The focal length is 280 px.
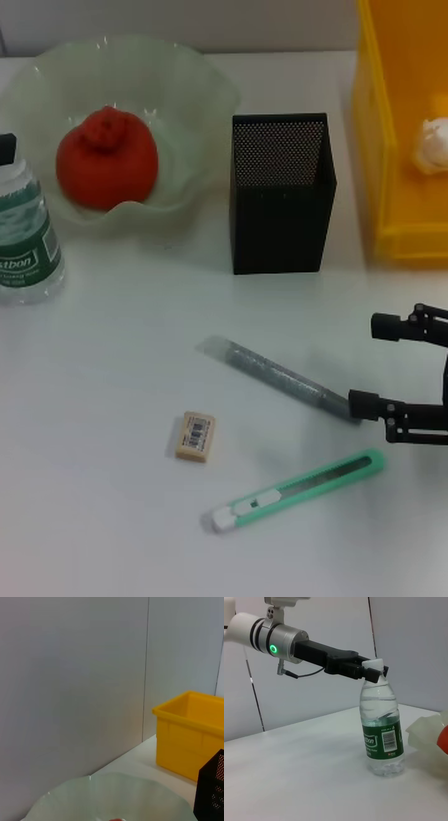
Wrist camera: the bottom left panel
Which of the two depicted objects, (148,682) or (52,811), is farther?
(148,682)

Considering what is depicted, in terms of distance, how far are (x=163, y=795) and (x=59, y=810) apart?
0.465 feet

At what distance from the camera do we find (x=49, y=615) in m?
0.377

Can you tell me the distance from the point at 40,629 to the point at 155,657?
0.936 feet

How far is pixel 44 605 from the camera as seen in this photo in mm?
368

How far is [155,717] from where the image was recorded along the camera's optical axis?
0.655 m

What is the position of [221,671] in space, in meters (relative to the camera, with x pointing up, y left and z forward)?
(0.116, -0.339, 0.878)

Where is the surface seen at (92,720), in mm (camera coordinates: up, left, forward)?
(-21, 34, 492)

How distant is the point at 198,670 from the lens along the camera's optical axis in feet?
2.539

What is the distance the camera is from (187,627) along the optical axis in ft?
2.182

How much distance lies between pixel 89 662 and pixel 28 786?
8.23 inches

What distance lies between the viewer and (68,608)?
0.396 m

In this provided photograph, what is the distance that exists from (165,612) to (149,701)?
185mm

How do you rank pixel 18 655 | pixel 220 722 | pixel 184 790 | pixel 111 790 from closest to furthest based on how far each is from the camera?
1. pixel 18 655
2. pixel 111 790
3. pixel 184 790
4. pixel 220 722

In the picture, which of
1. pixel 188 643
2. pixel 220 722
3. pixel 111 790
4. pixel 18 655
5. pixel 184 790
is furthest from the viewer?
pixel 188 643

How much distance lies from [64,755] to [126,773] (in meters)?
0.128

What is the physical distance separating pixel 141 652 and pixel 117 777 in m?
0.252

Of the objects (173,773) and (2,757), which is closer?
(2,757)

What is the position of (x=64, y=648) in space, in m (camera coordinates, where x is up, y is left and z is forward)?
(0.086, 0.068, 0.408)

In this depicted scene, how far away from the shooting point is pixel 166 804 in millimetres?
386

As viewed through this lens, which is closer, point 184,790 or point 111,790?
point 111,790

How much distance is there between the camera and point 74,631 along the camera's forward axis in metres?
0.414

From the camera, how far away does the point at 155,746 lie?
618 millimetres
